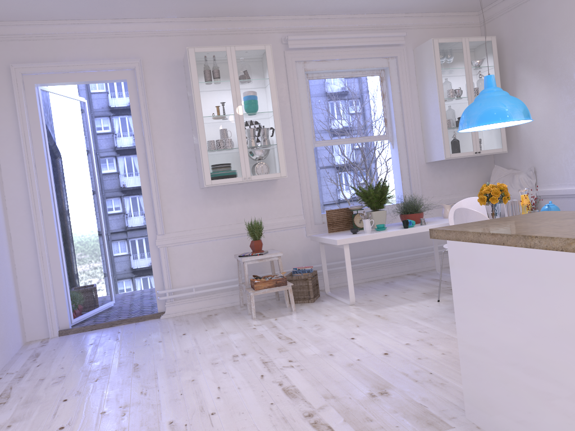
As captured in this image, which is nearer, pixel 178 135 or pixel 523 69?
pixel 178 135

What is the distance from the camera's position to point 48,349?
428 centimetres

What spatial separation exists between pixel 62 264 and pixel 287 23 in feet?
11.0

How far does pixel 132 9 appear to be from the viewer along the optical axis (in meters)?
4.57

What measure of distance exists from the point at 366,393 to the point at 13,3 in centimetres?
412

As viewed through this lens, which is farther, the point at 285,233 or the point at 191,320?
the point at 285,233

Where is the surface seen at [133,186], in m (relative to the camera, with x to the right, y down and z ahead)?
(-2.50, -0.47, 8.09)

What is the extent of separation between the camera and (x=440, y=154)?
5484 millimetres

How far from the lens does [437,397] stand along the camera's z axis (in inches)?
96.2

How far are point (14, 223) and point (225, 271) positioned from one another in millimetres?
2023

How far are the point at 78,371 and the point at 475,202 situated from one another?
3.54 metres

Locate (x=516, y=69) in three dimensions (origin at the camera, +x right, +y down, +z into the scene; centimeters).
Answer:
(254, -162, 552)

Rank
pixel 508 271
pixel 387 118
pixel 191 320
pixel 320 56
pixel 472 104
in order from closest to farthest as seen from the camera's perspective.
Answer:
pixel 508 271, pixel 472 104, pixel 191 320, pixel 320 56, pixel 387 118

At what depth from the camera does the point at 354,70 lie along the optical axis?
564 centimetres

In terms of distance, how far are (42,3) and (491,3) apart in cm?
464

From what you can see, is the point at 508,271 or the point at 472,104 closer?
the point at 508,271

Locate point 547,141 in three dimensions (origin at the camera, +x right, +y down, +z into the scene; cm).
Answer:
(274, -78, 523)

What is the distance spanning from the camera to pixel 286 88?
5.31m

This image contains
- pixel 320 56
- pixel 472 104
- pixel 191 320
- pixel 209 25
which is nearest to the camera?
pixel 472 104

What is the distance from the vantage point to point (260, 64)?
4828 mm

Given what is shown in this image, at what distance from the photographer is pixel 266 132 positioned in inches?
191

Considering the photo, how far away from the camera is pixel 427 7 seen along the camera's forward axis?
18.1 feet

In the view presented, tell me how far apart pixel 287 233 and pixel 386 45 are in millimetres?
2406
